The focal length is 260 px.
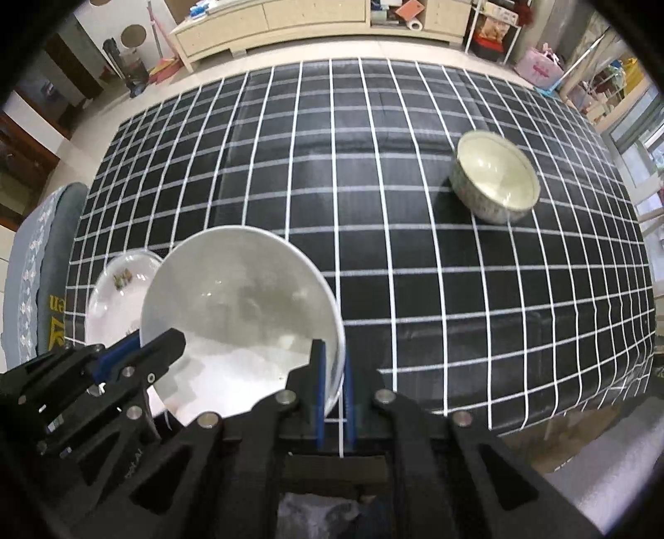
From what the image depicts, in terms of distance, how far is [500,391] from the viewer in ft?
0.74

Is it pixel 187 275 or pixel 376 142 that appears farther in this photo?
pixel 376 142

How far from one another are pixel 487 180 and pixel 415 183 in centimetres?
10.5

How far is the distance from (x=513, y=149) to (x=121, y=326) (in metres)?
0.58

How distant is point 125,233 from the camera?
0.31 m

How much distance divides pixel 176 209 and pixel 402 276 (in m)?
0.32

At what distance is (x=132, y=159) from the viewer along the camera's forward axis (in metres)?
0.35

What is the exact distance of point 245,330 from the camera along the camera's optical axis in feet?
0.60

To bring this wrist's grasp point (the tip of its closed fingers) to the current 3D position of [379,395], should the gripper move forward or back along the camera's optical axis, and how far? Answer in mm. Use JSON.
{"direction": "back", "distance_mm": 48}

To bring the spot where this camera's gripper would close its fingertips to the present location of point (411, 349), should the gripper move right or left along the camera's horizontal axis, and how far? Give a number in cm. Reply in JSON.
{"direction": "right", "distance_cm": 8.2}

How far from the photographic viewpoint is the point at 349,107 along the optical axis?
1.060 feet

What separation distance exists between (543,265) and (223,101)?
59.0 cm

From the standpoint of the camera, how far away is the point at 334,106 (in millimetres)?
326

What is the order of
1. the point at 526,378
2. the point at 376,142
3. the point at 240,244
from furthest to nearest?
the point at 376,142, the point at 526,378, the point at 240,244

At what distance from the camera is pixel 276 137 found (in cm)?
32.0

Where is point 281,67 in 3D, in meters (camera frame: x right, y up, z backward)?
(-0.100, 0.428, -0.364)

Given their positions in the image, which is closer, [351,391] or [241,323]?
[351,391]

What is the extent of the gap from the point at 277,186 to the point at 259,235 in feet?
0.60

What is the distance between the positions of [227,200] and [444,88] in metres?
0.42

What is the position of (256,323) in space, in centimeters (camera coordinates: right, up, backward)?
(-5.7, -3.1, -18.5)

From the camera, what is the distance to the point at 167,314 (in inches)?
6.25

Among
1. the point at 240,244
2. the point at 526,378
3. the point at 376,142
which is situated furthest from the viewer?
the point at 376,142

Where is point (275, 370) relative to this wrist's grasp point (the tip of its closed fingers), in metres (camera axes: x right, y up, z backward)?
(-0.042, -0.028, -0.046)

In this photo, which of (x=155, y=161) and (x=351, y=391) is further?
(x=155, y=161)

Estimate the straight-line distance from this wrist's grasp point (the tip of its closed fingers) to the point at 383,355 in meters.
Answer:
0.14

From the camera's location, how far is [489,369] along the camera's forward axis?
0.768 ft

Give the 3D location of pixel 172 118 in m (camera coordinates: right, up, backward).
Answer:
(-0.326, 0.336, -0.364)
